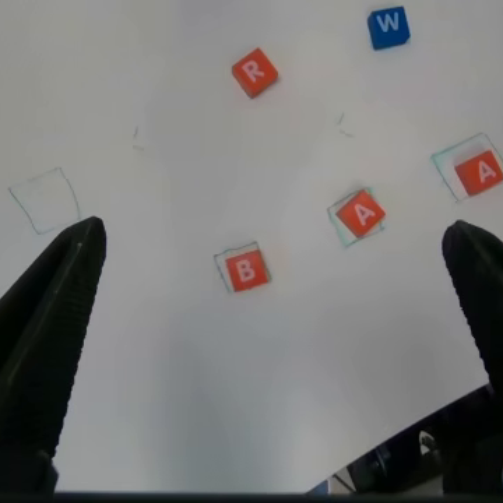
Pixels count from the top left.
Before I do anything, I need to know how wide the block @ (254,71) is.
[A] 17 millimetres
[B] 32 millimetres
B
